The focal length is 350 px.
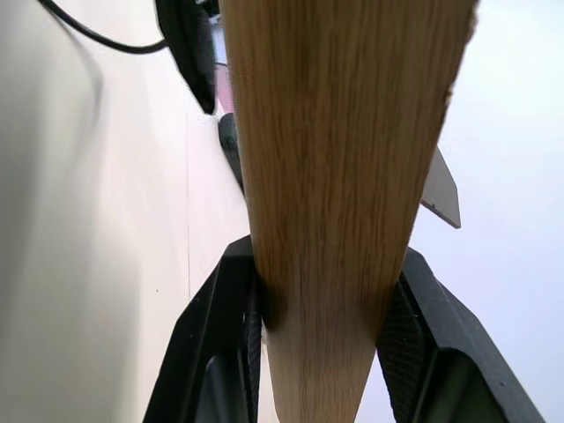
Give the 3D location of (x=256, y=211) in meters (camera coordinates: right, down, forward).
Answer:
(-0.004, 0.000, 0.061)

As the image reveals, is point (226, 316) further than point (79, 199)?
No

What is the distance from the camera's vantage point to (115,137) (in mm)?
266

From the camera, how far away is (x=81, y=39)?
10.33 inches

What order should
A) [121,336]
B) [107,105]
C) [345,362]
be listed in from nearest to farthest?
[345,362] → [121,336] → [107,105]

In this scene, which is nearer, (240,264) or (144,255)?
(240,264)

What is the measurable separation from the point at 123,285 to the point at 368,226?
19.4 cm

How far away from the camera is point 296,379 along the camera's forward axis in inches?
3.68

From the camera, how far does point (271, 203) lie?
0.191 ft

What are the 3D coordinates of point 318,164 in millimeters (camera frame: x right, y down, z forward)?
(6, -7, 54)

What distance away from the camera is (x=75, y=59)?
24.7 centimetres

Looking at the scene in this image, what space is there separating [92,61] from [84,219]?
145 mm

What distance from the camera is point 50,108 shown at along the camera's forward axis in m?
0.20

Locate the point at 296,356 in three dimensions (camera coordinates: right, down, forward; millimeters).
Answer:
(5, 35, 84)

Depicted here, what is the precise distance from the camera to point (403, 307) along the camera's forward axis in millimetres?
65

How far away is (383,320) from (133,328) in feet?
0.59

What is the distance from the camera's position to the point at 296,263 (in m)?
0.06

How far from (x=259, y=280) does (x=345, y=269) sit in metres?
0.02

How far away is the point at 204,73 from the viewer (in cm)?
14.0

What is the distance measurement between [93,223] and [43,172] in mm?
40

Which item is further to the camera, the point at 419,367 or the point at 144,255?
the point at 144,255

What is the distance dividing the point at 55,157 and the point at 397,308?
0.659 ft

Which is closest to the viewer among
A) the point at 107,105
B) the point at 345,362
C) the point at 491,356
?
the point at 491,356
